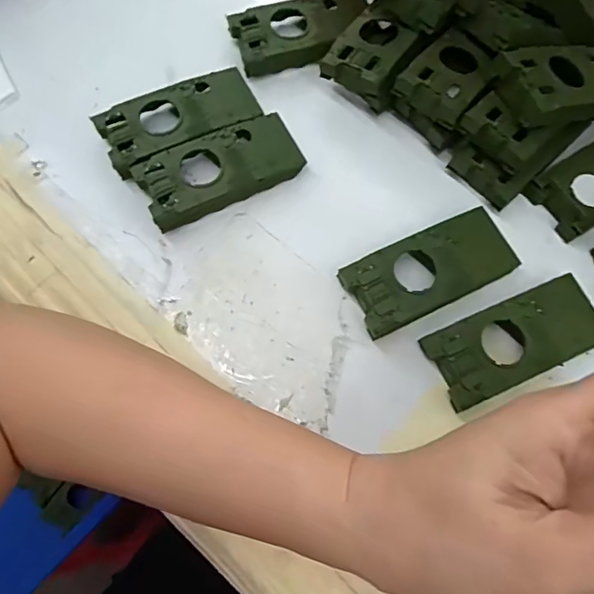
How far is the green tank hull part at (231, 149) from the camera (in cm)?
31.0
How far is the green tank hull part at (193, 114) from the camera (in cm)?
31.9
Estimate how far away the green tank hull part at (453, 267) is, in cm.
29.0
